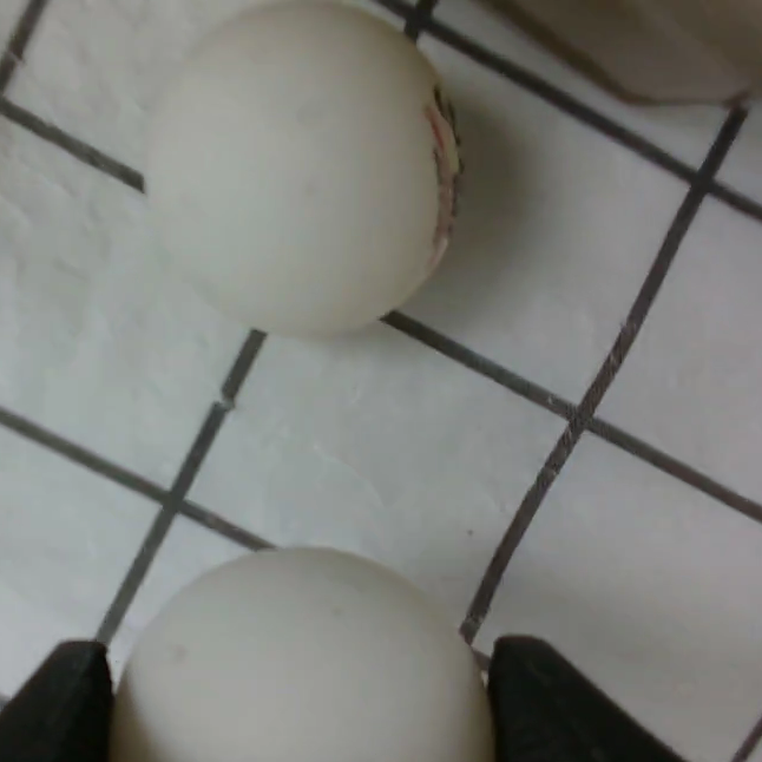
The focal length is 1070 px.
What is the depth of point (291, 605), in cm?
10.5
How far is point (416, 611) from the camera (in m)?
0.11
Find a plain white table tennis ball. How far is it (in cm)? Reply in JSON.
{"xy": [303, 735], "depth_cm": 9.7}
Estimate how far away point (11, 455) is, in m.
0.15
